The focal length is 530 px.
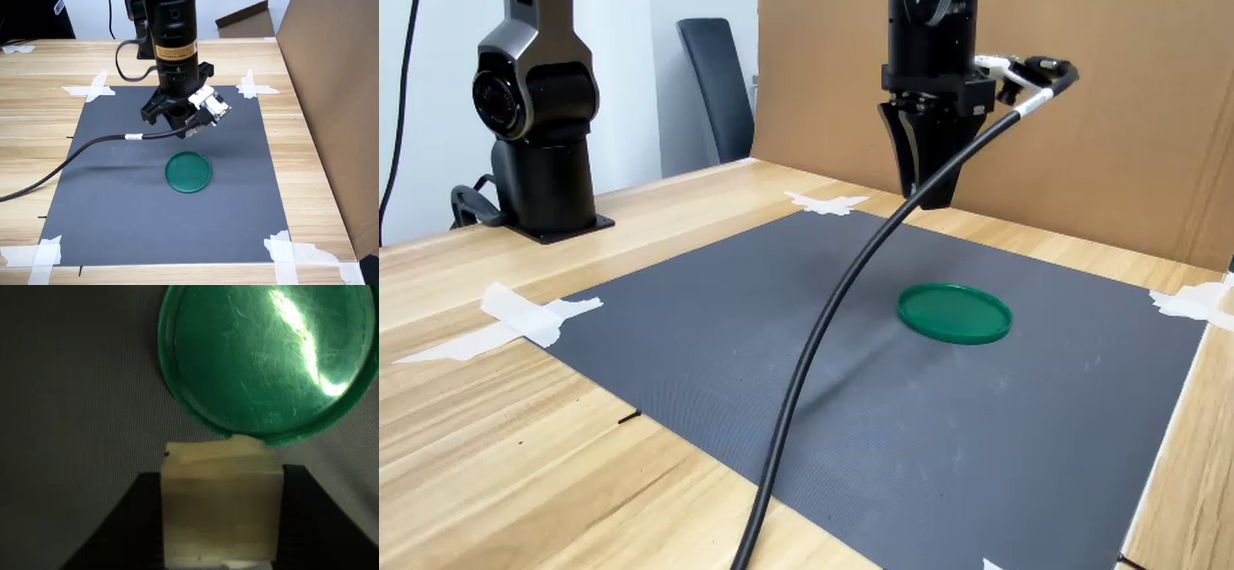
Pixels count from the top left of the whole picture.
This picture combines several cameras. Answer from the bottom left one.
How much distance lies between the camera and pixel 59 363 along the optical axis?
0.628 ft

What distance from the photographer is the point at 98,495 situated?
0.210m

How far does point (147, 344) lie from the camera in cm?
18.9

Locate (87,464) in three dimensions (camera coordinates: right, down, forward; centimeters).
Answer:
(-3.8, 1.4, 20.5)

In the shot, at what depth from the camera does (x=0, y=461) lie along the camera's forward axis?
20.4 cm

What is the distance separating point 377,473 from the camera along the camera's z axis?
0.681ft

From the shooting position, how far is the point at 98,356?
19.0 centimetres

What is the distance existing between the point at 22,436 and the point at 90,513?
40mm

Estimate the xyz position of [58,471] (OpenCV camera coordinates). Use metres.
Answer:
(-0.049, 0.017, 0.206)

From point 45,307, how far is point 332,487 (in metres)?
0.126

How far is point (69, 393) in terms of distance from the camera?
0.641 feet

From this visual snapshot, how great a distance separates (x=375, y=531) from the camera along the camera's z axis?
21.8cm

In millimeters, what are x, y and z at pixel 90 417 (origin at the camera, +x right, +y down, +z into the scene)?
(-36, -4, 199)

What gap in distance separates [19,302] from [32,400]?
0.114 feet

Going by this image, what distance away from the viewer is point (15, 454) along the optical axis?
20.3 centimetres

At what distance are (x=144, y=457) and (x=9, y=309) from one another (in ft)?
0.229

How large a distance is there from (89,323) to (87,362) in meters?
0.014

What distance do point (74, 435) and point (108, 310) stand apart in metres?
0.048
